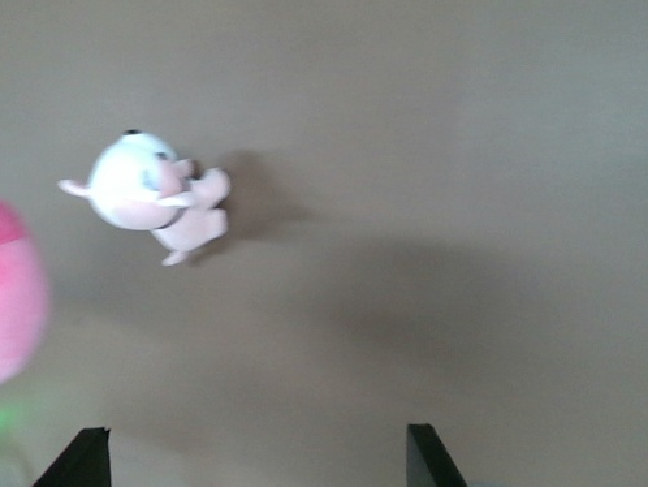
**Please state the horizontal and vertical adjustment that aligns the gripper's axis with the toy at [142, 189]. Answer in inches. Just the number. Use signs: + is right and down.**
[-5.9, -3.2]

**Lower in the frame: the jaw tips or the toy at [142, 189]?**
the jaw tips

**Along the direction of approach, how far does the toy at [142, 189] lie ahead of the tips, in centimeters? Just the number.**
39.9

